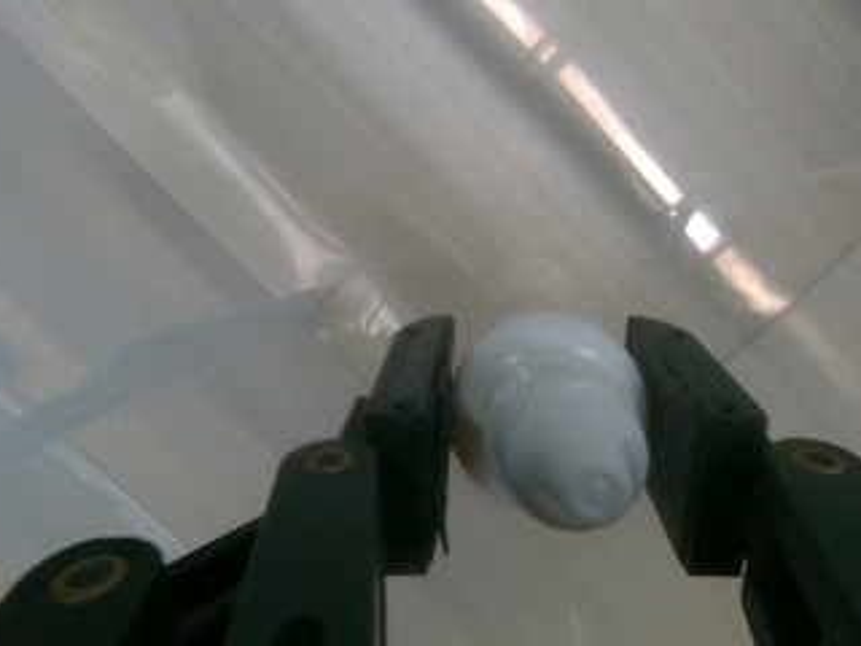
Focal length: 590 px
<question>How wide do my fingers need to spread to hold the small white bottle at (550, 383)?
A: 25 millimetres
B: 13 millimetres</question>
<answer>A</answer>
